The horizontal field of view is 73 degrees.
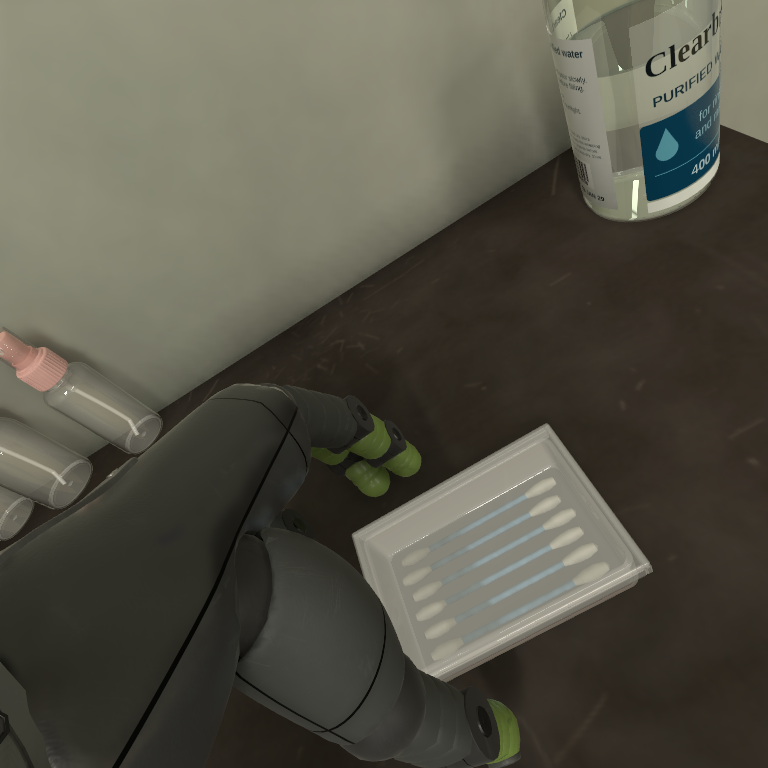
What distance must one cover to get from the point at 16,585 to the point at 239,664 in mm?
38

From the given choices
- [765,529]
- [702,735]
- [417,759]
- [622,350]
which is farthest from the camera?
[622,350]

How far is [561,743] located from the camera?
0.544 ft

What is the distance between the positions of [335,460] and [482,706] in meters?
0.101

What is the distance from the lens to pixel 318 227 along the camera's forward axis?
32.9 cm

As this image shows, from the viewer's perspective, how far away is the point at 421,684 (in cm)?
11.6

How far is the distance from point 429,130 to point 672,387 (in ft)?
0.664

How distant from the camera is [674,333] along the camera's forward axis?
0.230 metres

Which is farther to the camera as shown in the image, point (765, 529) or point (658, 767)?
point (765, 529)

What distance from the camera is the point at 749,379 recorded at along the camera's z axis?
20.4 cm

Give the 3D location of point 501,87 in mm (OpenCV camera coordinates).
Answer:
(70, -176, 305)

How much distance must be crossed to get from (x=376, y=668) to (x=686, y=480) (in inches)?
5.86

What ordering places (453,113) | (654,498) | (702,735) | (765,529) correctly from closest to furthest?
(702,735) → (765,529) → (654,498) → (453,113)

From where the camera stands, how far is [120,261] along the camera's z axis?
307 mm

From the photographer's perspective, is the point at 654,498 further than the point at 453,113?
No

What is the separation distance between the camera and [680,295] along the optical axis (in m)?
0.240

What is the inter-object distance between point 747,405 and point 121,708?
0.728ft

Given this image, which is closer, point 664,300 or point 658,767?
point 658,767

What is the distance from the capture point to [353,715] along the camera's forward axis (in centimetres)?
10.0

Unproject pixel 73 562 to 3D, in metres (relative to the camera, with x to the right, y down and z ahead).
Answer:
(-0.043, 0.025, 0.072)

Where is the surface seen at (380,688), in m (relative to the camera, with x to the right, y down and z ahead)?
(-0.001, 0.060, 0.102)

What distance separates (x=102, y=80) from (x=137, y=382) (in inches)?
7.51

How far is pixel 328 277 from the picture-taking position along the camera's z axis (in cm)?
35.5
